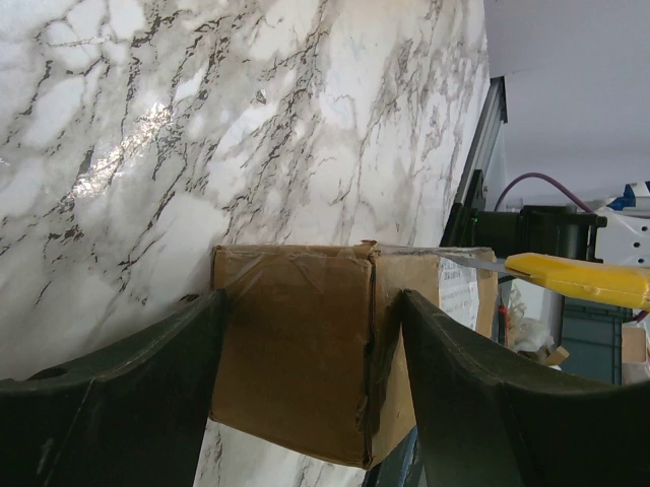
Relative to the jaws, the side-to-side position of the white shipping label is 7.1 cm right.
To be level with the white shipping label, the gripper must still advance 3.3 cm.
